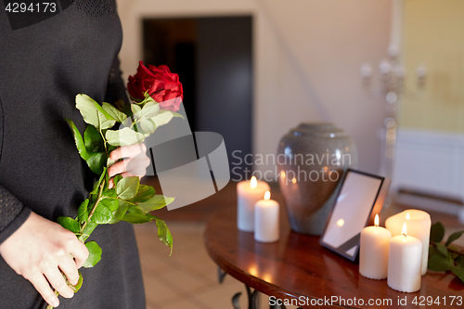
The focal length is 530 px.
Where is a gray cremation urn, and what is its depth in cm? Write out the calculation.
Pixel: (313, 173)
Edge pixels: (302, 232), (322, 123)
Size in the image = sqrt((322 - 302)^2 + (232 - 123)^2) = 111 px
Real size: about 25.2 cm
Distance = focal length * real size / size in the image = 530 * 25.2 / 111 = 120.3 cm
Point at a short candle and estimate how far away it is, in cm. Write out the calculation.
Pixel: (405, 263)
Edge pixels: (404, 291), (405, 223)
Size in the image = sqrt((405 - 404)^2 + (291 - 223)^2) = 68 px
Real size: about 12.4 cm
Distance = focal length * real size / size in the image = 530 * 12.4 / 68 = 96.6 cm
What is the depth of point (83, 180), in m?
0.961
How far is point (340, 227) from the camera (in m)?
1.135
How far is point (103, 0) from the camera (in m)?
0.987
